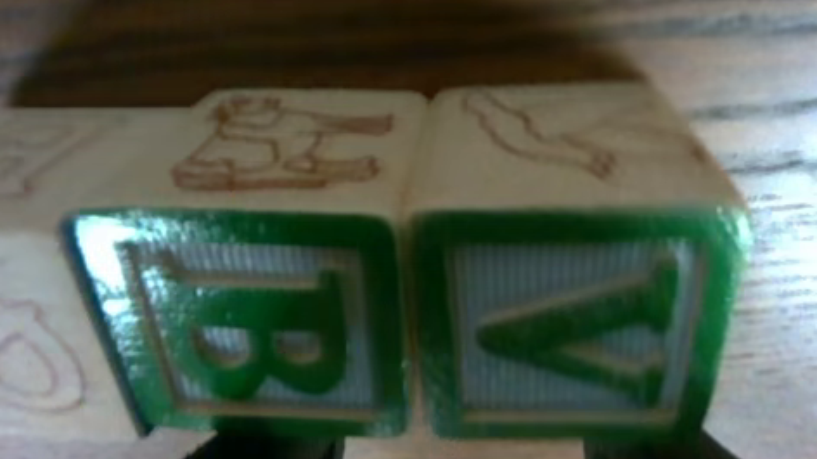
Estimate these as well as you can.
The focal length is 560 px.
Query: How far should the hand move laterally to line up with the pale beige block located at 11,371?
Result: 4.9 centimetres left or so.
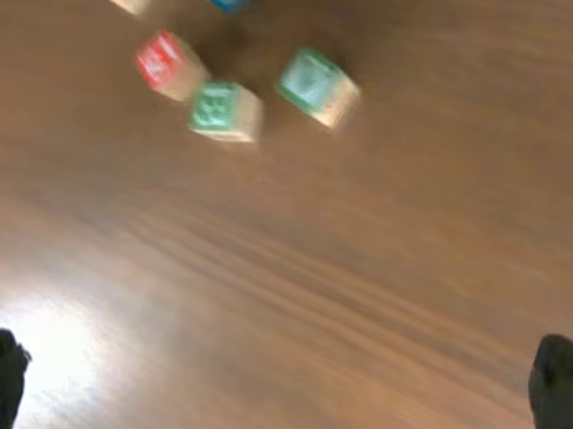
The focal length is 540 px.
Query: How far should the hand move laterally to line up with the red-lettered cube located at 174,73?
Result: 6.7 centimetres left or so.
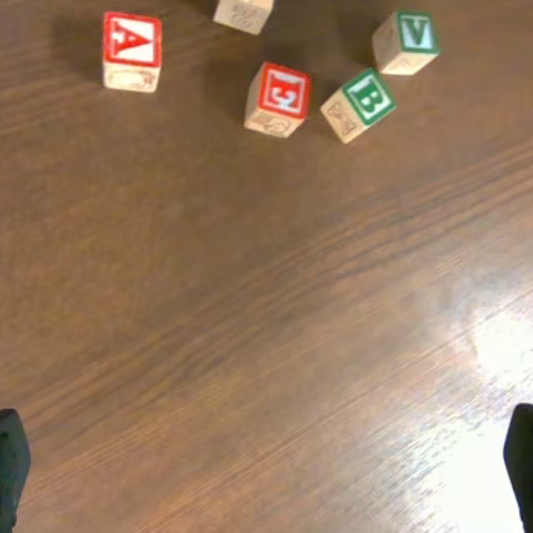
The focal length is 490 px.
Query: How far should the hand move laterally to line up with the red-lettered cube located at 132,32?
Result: 7.4 centimetres left or so.
